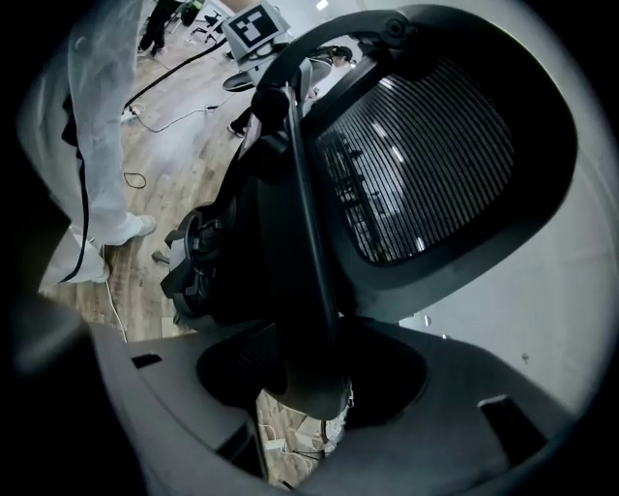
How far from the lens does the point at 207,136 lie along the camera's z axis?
41.48 inches

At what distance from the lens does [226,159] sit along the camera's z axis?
4.043ft
